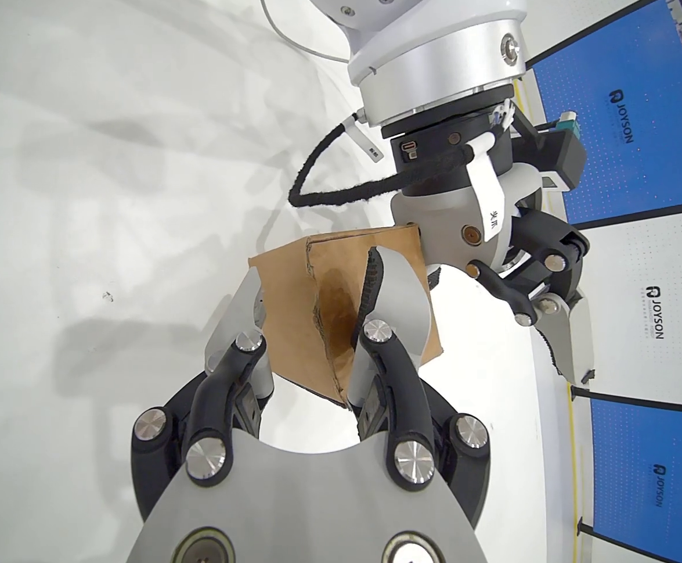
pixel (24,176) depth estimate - 0.118m
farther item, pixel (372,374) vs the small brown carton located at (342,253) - the small brown carton located at (342,253)
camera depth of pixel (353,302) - 0.133m
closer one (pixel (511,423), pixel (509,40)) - pixel (509,40)
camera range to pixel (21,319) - 0.118m
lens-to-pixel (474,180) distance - 0.097m
